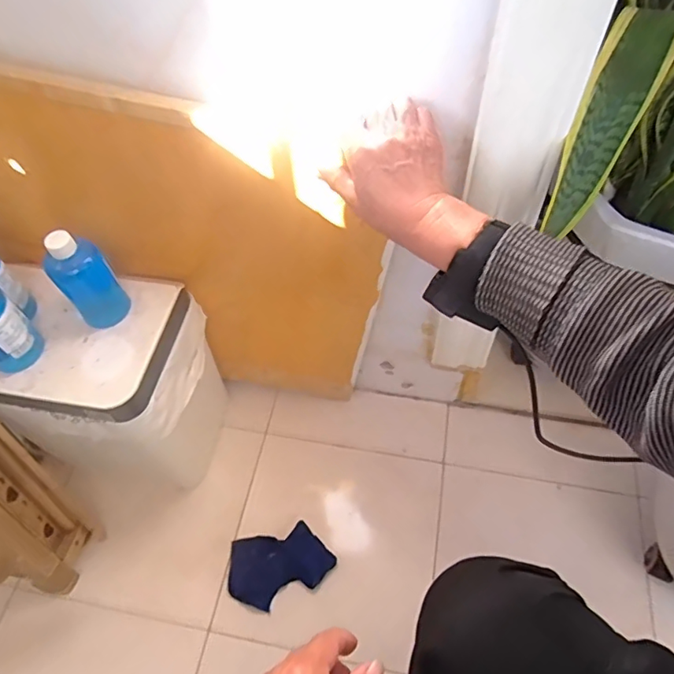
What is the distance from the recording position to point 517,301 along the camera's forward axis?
0.391m

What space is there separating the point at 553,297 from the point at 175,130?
1.231ft

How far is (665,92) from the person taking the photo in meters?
0.465

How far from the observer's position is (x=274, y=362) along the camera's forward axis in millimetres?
853

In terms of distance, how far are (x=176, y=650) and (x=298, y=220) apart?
607mm

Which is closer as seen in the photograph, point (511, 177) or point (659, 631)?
point (511, 177)

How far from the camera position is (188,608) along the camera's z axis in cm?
75.2

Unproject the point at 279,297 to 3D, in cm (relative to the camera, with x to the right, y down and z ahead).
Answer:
(-8.1, -5.5, 73.1)

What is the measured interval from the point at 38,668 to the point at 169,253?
1.921 ft

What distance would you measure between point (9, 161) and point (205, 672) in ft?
2.242

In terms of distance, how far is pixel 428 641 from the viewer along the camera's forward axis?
15.74 inches

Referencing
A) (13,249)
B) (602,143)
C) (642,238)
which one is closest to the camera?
(602,143)

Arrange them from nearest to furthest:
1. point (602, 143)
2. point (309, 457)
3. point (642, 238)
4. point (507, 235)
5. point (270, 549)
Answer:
1. point (507, 235)
2. point (602, 143)
3. point (642, 238)
4. point (270, 549)
5. point (309, 457)

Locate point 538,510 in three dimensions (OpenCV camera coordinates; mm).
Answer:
(312, 268, 812)

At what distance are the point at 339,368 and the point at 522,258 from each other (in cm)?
48.5

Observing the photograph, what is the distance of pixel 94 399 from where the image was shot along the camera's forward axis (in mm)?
571

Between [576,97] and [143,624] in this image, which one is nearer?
[576,97]

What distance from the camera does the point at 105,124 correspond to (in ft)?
1.664

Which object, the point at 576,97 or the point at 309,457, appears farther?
the point at 309,457

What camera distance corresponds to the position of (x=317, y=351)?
2.700 feet

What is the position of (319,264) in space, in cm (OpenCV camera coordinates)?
(-2.2, -9.1, 65.7)

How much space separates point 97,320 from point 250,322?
0.233 m

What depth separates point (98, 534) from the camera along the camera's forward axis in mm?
808
